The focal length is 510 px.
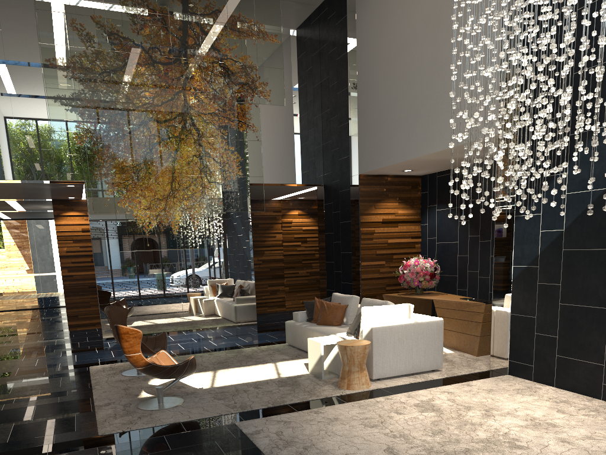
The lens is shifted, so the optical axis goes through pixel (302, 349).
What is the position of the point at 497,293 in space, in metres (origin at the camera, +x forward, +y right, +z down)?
(6.16, 2.36, -0.68)

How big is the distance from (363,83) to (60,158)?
4842 mm

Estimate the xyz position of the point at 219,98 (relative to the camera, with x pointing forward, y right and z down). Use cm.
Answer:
(806, -132, -397)

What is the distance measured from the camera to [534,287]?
18.6ft

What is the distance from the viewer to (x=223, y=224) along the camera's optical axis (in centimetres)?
934

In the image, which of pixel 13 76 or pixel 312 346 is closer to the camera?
pixel 312 346

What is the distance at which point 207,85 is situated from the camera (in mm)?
7959

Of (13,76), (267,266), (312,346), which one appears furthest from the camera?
(267,266)

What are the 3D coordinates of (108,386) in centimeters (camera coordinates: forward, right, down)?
(634, -242, 45)

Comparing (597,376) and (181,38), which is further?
(181,38)

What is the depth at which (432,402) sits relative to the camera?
5203mm

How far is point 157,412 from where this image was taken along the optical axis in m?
5.22

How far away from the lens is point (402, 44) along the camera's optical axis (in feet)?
23.9

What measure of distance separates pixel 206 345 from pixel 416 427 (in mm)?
5226

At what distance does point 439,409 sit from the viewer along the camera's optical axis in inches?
196

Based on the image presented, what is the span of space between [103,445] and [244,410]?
139 centimetres

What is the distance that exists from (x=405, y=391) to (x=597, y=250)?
2.33 meters

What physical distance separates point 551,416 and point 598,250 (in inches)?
66.3

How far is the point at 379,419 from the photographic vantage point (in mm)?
4756

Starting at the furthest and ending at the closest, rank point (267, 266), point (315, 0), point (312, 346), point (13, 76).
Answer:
1. point (267, 266)
2. point (315, 0)
3. point (13, 76)
4. point (312, 346)

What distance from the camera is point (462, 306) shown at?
7462 millimetres

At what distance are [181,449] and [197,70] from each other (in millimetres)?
6311

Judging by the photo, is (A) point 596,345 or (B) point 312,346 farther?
(B) point 312,346
